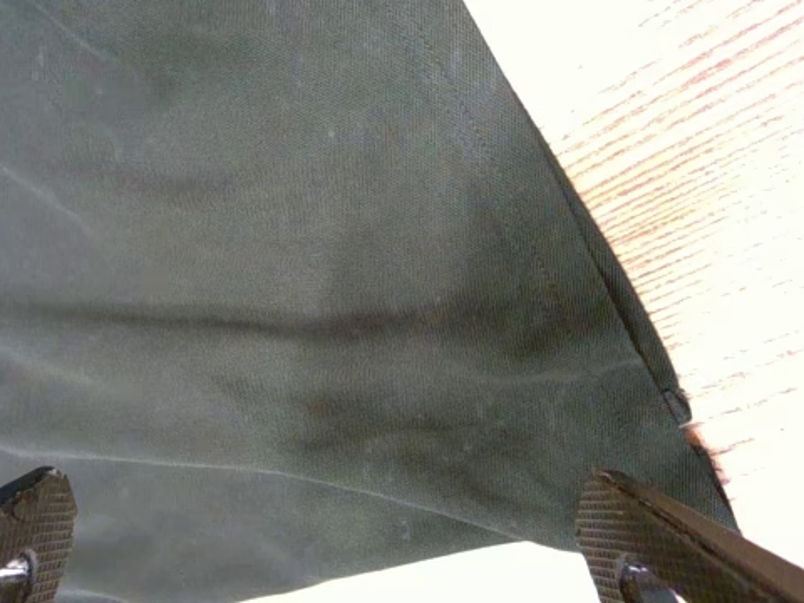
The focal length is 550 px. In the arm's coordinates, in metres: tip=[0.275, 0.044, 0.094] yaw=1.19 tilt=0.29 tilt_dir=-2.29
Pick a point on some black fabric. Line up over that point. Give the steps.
Black fabric: pixel (263, 252)
Going straight down, the gripper lands at: (408, 305)
Error right in the image ≈ -0.054 m
Error up in the image ≈ 0.015 m
Image right, in the arm's axes = (cos(yaw), sin(yaw)) = (cos(1.19), sin(1.19)) = (0.372, 0.928)
Image up, in the arm's axes = (-sin(yaw), cos(yaw)) = (-0.928, 0.372)
Move = error right × image right + error up × image up = -0.054 × (0.372, 0.928) + 0.015 × (-0.928, 0.372) = (-0.034, -0.045) m
Goal = tip + move = (0.275, 0.044) + (-0.034, -0.045) = (0.241, -0.001) m
Length of the move = √((-0.034)² + (-0.045)²) = 0.056 m
Already lined up (within 0.02 m)? 0.056 ≥ 0.02, so no
